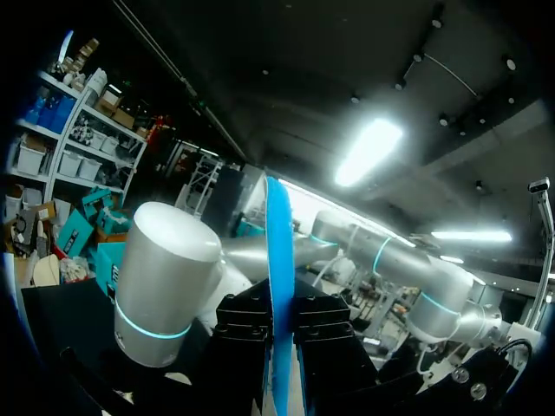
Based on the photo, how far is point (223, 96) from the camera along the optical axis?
322.6 centimetres

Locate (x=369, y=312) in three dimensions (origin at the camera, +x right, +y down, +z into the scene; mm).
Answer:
(1609, 1827, 2763)

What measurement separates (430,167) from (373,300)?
279.0 centimetres

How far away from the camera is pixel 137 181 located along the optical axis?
2.187 metres

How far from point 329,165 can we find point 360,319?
12.563ft

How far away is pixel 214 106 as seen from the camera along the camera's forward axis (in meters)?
3.408

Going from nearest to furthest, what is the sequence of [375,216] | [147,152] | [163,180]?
[147,152] → [163,180] → [375,216]

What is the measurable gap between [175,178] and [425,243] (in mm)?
8120

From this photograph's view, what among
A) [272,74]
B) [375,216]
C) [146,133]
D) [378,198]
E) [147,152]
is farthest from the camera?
[375,216]

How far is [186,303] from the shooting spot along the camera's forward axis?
0.128 m

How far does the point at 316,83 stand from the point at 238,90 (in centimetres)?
176.2

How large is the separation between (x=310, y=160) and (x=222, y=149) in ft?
9.065

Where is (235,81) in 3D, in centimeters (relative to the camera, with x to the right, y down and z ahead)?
(-92.3, -258.3, 278.9)

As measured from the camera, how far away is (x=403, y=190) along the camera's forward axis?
3.515m

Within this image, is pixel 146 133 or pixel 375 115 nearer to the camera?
pixel 146 133

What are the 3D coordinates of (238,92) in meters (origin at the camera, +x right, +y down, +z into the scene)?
(-0.914, -2.525, 3.120)

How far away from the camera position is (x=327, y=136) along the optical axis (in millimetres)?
3416

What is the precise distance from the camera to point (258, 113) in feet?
12.544

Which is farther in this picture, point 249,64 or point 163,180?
point 163,180

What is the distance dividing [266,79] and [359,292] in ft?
14.592

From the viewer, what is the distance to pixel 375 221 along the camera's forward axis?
5.397m

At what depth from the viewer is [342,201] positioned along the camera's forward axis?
572.4 cm

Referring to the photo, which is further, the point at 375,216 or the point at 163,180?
the point at 375,216
